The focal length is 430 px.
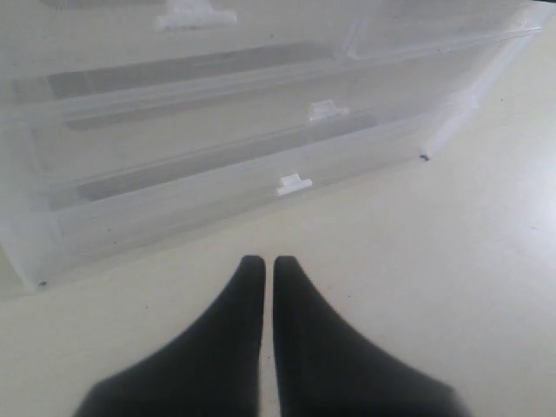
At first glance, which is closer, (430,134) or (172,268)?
(172,268)

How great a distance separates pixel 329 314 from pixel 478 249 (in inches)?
12.53

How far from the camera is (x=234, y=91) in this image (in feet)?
0.661

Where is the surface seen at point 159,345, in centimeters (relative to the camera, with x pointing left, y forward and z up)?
(6.9, 25.6, -9.3)

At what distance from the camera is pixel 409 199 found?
371 millimetres

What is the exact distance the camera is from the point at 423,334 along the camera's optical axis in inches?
11.97

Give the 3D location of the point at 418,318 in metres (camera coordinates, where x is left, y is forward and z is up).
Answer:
(-0.103, 0.310, -0.093)

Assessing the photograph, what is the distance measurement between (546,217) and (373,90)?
0.256 meters

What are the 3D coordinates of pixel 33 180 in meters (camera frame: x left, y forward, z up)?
(0.107, 0.190, 0.004)

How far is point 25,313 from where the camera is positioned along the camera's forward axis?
24.8 centimetres

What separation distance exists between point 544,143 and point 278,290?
1.542 feet

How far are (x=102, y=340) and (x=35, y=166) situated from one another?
118 millimetres

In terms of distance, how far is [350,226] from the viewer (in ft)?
1.112

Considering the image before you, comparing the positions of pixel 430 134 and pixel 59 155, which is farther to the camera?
pixel 430 134

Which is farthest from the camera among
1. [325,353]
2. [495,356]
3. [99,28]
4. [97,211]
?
[495,356]

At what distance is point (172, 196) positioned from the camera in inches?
9.98

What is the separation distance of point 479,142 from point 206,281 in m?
0.313

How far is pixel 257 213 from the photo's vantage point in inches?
12.71

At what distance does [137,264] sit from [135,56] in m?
0.159

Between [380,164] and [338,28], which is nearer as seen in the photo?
[338,28]

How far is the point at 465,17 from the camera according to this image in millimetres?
239

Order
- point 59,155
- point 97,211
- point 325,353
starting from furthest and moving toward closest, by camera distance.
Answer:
1. point 97,211
2. point 59,155
3. point 325,353

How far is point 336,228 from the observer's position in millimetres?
335
